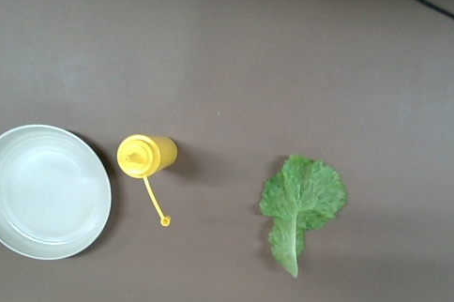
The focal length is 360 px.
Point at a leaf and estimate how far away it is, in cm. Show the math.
Location: (304, 196)
Edges: (270, 245), (324, 164)
Size in pixels = √((324 - 270)² + (245 - 164)²) = 97 px
Real size ≈ 14.3 cm
Distance = focal length · real size / size in pixels = 360 · 14.3 / 97 = 53.1 cm
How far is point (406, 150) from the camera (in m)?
0.54
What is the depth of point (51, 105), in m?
0.53
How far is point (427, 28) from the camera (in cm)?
51.0
